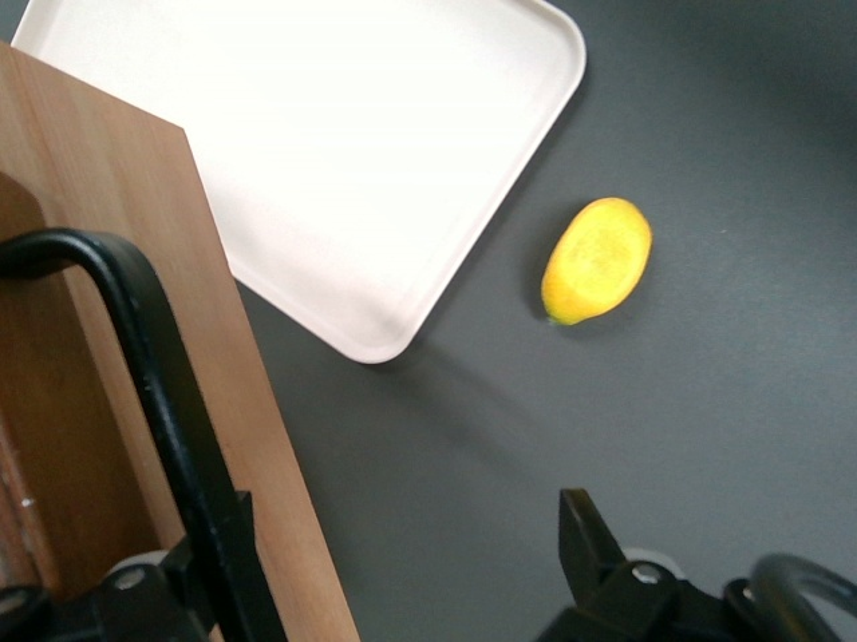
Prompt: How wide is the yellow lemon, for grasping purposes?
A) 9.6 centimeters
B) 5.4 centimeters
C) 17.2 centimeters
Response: B

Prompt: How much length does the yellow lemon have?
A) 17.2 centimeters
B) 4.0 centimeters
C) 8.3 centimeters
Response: C

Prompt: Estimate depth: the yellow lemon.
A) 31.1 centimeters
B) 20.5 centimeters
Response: A

